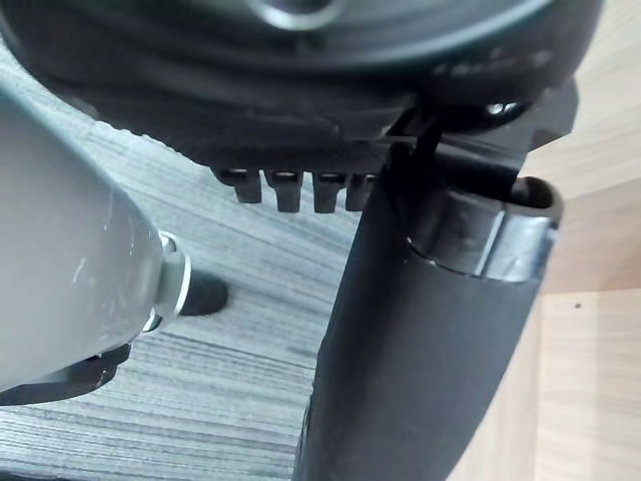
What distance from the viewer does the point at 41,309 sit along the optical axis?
85mm

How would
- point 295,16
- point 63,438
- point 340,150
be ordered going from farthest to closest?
point 63,438 > point 340,150 > point 295,16

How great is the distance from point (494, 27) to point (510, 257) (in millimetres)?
29

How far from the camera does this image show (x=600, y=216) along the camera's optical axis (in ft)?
1.30

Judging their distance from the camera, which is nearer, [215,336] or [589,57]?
[589,57]

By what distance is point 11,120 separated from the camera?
6.7 centimetres

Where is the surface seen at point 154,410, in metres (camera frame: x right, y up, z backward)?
(-0.251, -0.218, -0.423)

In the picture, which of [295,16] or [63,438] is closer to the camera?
[295,16]

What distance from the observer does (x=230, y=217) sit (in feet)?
1.67

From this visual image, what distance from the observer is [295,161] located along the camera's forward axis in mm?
85

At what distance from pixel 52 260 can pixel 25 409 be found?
0.46 meters

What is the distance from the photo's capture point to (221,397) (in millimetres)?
460

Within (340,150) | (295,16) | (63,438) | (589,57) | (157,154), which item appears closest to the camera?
(295,16)

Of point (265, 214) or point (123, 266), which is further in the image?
point (265, 214)

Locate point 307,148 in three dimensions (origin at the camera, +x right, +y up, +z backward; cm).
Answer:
(-0.6, 2.7, -7.3)

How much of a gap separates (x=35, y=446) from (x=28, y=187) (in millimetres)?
489

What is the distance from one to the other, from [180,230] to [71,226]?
41.4 cm

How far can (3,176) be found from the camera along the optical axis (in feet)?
0.21

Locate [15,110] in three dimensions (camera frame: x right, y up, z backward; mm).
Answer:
(-76, 35, -69)

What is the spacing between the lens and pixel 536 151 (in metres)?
0.36

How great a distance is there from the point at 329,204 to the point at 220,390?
0.43 metres

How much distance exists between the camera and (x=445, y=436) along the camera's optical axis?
5.1 centimetres

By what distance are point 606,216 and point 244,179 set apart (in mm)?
487
